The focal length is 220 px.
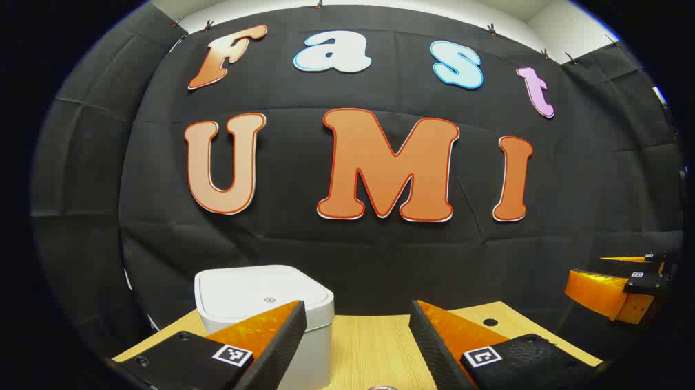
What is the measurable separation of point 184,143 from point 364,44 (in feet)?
2.36

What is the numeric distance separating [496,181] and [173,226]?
1085 mm

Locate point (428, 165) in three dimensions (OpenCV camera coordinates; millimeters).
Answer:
(216, -91, 554)

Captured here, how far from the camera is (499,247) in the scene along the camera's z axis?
57.2cm

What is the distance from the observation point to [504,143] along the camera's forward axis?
21.43 inches

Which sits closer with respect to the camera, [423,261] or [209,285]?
[209,285]

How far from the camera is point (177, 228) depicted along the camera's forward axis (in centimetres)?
59.6

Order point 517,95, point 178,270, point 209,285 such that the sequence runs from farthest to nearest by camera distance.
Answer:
1. point 178,270
2. point 517,95
3. point 209,285

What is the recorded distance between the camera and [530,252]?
561mm

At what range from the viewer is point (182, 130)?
591 millimetres

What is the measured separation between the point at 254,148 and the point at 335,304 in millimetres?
592

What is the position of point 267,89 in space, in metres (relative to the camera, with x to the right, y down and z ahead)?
(-0.249, -0.373, 0.577)

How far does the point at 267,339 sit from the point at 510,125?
80.2 cm

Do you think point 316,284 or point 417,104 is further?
point 417,104

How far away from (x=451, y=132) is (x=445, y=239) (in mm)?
351

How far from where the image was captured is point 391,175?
56.0 centimetres

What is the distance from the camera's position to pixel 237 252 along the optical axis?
625mm

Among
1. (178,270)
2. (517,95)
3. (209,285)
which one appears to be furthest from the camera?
(178,270)

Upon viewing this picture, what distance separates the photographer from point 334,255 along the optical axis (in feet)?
1.96

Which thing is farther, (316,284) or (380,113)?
(380,113)

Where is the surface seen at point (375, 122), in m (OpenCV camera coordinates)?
(0.073, -0.219, 0.554)

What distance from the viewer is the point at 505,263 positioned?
0.58 metres

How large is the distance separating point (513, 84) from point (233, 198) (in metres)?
1.05
